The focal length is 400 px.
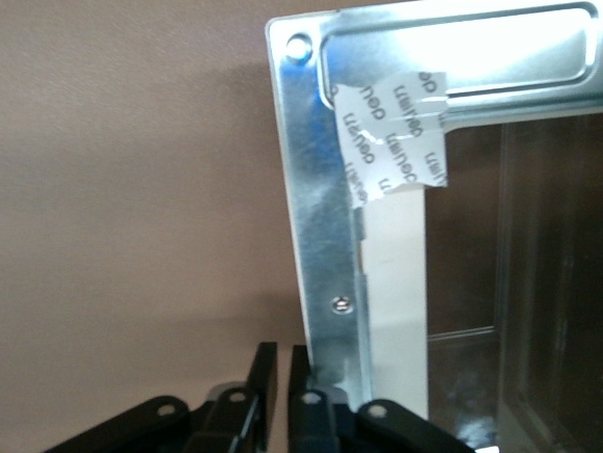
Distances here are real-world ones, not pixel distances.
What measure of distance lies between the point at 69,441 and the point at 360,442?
0.068 m

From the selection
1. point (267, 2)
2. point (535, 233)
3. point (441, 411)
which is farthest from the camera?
point (441, 411)

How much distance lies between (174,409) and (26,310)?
0.435 ft

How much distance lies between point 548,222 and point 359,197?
10.7 centimetres

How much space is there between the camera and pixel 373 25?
10.1 cm

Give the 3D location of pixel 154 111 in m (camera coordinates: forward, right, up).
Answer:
(0.161, -0.059, 0.046)

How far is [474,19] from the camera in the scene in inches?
3.92

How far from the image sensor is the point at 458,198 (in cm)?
16.7

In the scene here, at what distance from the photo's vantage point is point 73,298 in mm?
190

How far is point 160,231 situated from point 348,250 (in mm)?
96

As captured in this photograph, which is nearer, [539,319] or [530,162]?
[530,162]

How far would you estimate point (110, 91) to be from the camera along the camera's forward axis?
0.160 meters

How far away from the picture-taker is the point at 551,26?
3.92 inches

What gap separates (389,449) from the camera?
0.307 feet

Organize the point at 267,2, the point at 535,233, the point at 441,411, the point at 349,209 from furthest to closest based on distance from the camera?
1. the point at 441,411
2. the point at 535,233
3. the point at 267,2
4. the point at 349,209

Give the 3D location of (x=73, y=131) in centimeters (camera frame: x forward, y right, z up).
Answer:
(16.5, -9.3, 3.9)

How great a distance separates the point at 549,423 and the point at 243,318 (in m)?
0.165

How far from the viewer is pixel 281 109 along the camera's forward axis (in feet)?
0.353

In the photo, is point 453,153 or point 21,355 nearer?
point 453,153

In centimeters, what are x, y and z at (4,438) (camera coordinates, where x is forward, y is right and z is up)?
(21.9, -15.8, -11.3)

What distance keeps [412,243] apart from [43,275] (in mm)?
166

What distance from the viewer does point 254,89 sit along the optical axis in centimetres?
15.7
